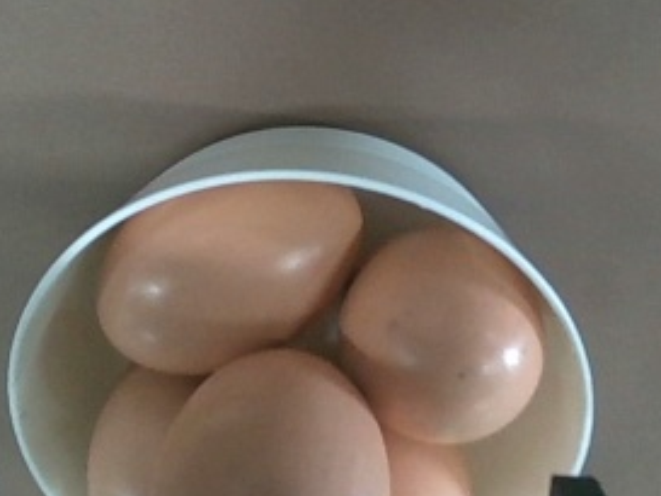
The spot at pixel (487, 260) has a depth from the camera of nineteen centimetres.
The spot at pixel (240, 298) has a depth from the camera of nineteen centimetres.
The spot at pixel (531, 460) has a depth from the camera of twenty-one centimetres.
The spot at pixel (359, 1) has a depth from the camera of nineteen centimetres.
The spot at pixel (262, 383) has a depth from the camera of eighteen centimetres.
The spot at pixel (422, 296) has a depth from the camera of eighteen centimetres.
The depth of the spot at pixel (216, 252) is eighteen centimetres.
